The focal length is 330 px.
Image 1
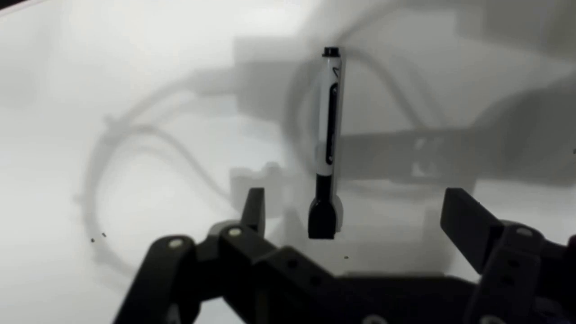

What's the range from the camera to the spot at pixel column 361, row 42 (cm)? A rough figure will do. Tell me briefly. The spot at pixel column 361, row 42 sits about 19 cm away.
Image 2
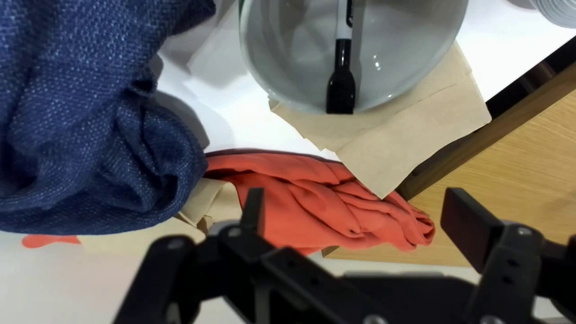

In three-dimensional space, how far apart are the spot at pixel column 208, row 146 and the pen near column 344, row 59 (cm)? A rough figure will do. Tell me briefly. That's roughly 23 cm.
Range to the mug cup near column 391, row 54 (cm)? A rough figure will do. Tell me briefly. Looks like 22 cm.
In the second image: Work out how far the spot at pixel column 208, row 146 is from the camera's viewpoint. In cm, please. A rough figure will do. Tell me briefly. I'd estimate 39 cm.
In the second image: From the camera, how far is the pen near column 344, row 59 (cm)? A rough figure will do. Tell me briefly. Somewhere near 21 cm.
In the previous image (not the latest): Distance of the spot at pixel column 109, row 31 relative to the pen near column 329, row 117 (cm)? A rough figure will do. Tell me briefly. I'd say 13 cm.
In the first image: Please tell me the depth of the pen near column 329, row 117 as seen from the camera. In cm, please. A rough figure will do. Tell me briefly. Around 19 cm.
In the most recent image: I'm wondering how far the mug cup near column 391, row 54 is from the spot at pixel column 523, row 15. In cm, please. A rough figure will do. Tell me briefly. Roughly 16 cm in a straight line.
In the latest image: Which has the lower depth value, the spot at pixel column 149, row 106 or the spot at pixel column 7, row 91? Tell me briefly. Pretty sure it's the spot at pixel column 7, row 91.
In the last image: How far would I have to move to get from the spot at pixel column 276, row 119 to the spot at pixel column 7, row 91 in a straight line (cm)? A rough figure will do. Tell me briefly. Looks like 23 cm.
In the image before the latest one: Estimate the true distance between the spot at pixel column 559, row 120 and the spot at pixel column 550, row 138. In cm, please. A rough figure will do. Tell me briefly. Around 1 cm.
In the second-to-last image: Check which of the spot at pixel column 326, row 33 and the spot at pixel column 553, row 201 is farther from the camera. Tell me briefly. It would be the spot at pixel column 553, row 201.
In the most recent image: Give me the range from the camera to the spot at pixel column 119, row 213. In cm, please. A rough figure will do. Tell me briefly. Approximately 35 cm.
